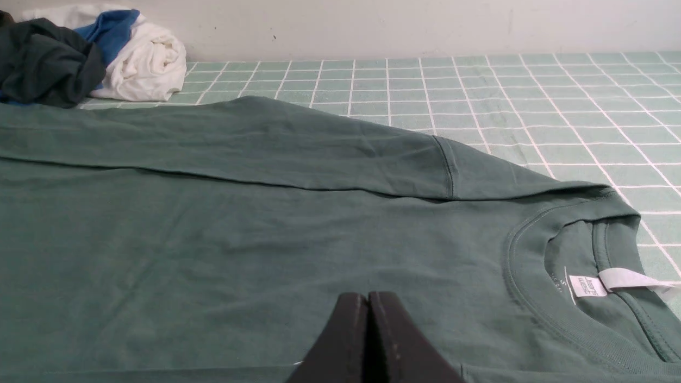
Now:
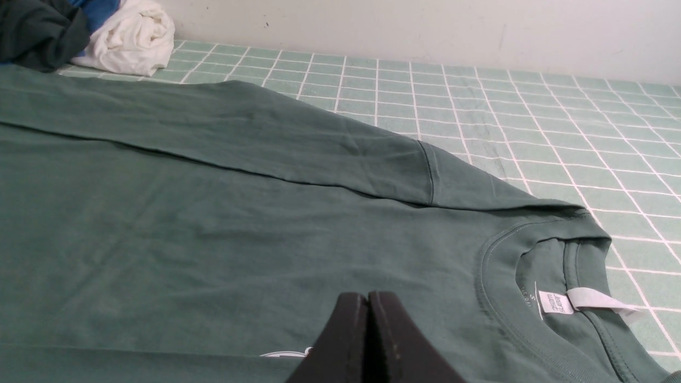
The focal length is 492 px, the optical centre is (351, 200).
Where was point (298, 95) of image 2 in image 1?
[310, 103]
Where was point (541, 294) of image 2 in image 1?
[572, 278]
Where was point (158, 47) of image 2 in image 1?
[172, 71]
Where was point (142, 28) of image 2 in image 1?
[154, 55]
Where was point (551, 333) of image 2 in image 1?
[586, 318]
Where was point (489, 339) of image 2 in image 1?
[522, 329]
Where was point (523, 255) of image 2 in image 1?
[550, 240]
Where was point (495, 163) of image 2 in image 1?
[515, 150]
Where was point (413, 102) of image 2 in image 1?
[426, 97]
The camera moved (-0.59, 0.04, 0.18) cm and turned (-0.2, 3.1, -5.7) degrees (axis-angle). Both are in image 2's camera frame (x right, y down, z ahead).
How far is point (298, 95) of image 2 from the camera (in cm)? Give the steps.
Same point in image 1: (310, 103)
Lens distortion: small
Corrected for the turn = (310, 103) rotated by (0.2, -3.1, 5.7) degrees = (293, 96)
Disparity in x = 293 − 298 = -5 px, too small to triangulate
Estimated depth ≈ 61.6 cm
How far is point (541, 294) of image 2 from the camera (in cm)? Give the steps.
Same point in image 1: (572, 278)
Lens distortion: small
Corrected for the turn = (572, 278) rotated by (0.2, -3.1, 5.7) degrees = (532, 294)
Disparity in x = 532 − 541 = -9 px, too small to triangulate
Estimated depth ≈ 34.4 cm
